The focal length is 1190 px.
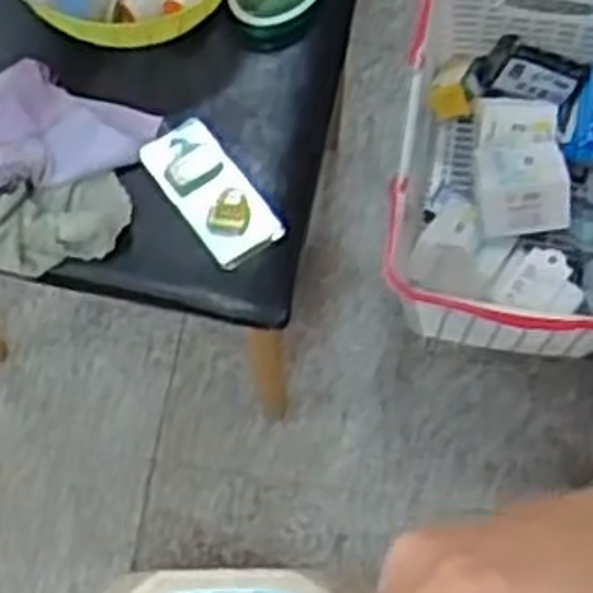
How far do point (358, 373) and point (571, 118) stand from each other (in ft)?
1.30

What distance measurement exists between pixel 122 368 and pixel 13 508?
0.22 metres

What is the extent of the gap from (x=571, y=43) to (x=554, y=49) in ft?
0.07

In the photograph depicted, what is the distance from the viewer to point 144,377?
1.49 m

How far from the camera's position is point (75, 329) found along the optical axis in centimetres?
151.2

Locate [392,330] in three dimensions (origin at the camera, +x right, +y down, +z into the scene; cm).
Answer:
(11.9, 4.3, 147.6)

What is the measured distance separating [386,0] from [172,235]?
69.0 cm

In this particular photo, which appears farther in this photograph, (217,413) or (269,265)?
(217,413)

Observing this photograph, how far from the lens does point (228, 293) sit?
1080 millimetres

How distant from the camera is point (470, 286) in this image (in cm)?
137.0

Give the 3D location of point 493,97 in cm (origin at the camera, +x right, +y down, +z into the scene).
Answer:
(23.6, -23.9, 142.8)

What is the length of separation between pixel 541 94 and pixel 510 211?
19.0 centimetres

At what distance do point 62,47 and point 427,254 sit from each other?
48.2cm

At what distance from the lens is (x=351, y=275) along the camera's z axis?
150.8cm

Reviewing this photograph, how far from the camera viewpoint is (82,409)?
146.6cm

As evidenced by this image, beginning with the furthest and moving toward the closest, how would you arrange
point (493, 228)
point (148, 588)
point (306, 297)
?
point (306, 297), point (493, 228), point (148, 588)

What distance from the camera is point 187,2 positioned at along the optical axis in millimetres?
1113

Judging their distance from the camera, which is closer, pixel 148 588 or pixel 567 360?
pixel 148 588

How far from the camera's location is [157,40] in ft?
3.61

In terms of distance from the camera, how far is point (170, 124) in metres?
1.12

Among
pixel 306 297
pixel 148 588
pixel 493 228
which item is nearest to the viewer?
pixel 148 588

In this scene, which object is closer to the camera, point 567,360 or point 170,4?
point 170,4

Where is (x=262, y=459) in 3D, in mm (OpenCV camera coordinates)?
(-42, 197, 1433)
